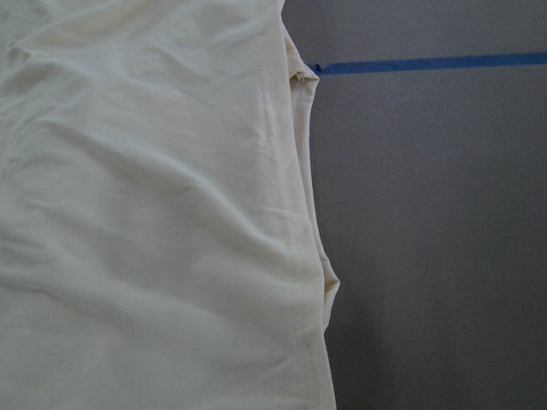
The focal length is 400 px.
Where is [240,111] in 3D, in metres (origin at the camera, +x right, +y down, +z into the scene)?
(-0.025, -0.068, 0.292)

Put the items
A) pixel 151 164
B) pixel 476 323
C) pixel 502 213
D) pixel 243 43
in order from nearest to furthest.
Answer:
pixel 476 323, pixel 502 213, pixel 151 164, pixel 243 43

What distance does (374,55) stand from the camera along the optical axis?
0.30 metres

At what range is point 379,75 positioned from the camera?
29.3 cm

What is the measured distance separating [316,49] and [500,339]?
0.23m

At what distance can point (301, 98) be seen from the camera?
0.948 feet

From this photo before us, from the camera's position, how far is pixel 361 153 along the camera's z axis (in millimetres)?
273

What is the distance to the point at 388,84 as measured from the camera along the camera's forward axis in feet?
0.95

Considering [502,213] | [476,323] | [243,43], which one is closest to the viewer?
[476,323]

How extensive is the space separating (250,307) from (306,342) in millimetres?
39

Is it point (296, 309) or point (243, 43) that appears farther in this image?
point (243, 43)

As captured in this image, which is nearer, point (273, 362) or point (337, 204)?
point (273, 362)

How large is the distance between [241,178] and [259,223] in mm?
35

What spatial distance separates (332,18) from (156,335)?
10.53 inches

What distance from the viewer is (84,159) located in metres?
0.29

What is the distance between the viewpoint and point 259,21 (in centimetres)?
31.1

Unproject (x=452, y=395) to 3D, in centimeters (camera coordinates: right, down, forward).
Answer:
(9.9, 10.7, 21.8)

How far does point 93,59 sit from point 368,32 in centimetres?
22.3

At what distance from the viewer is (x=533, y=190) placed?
0.25 metres

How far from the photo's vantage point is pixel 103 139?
293 millimetres

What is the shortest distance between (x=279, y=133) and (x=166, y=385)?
0.575 ft

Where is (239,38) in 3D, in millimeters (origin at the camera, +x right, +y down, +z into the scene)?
(-28, -131, 313)

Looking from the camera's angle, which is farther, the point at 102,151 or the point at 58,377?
the point at 102,151
